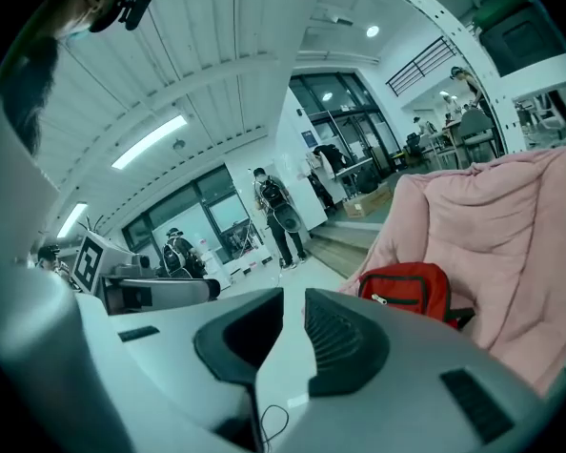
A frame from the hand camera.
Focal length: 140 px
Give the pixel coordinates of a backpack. (409, 289)
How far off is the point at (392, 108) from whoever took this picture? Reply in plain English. Approximately 330 centimetres.
